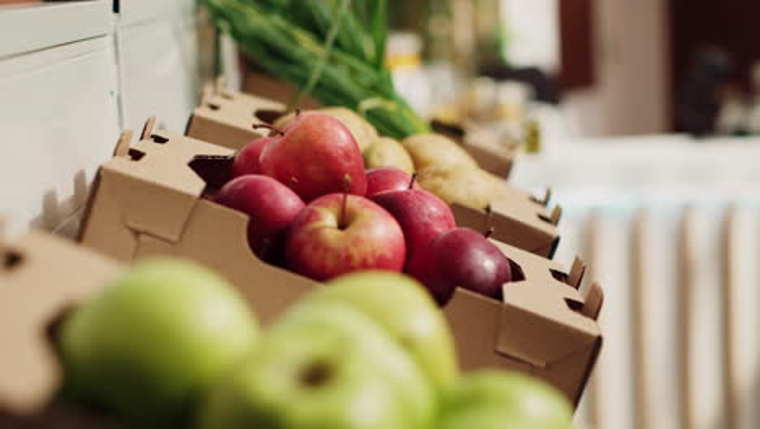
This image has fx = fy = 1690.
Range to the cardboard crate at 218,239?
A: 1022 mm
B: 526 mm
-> A
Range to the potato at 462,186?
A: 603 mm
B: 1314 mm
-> B
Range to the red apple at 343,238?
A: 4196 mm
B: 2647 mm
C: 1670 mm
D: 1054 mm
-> D
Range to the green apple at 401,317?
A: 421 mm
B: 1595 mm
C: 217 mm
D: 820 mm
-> D
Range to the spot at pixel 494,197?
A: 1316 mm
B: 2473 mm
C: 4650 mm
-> A
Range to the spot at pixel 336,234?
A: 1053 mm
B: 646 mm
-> A
